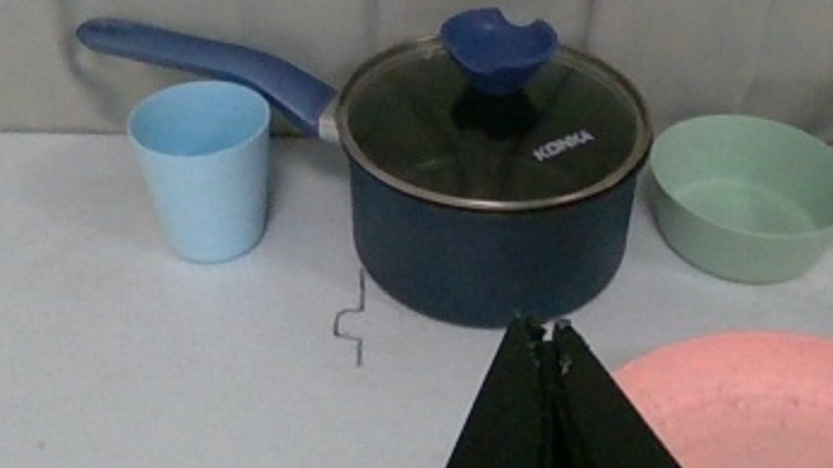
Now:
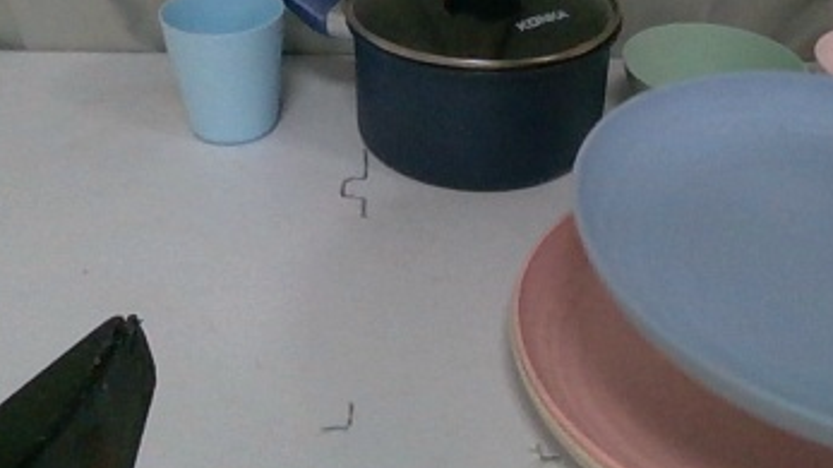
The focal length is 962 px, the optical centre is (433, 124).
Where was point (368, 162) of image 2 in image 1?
[365, 286]
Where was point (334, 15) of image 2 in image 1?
[327, 119]
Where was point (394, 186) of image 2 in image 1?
[394, 319]
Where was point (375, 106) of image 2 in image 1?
[372, 234]
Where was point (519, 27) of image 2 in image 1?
[537, 156]
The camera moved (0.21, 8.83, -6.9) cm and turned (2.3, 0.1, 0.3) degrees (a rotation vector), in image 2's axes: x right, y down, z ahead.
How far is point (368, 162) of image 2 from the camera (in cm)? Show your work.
Same point in image 1: (365, 286)
Lens distortion: small
Without the rotation = (365, 286) rotated by (-2.3, -0.1, -0.3) degrees = (364, 326)
Parallax in y = 326 − 162 = 164 px
Pixels from centre = 326 − 124 = 202 px
Depth = (focal length × move down − pixels from centre × move ahead) / parallax = (962 × 8.83 − 202 × (-6.9)) / 164 = (8494.46 − (-1393.8)) / 164 = 9888.26 / 164 = 60.3 cm
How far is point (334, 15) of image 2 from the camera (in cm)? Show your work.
Same point in image 1: (327, 119)
Lens distortion: small
Without the rotation = (327, 119) rotated by (-2.3, -0.1, -0.3) degrees = (325, 158)
Parallax in y = 158 − 15 = 143 px
Pixels from centre = 158 − 124 = 34 px
Depth = (focal length × move down − pixels from centre × move ahead) / parallax = (962 × 8.83 − 34 × (-6.9)) / 143 = (8494.46 − (-234.6)) / 143 = 8729.06 / 143 = 61.0 cm
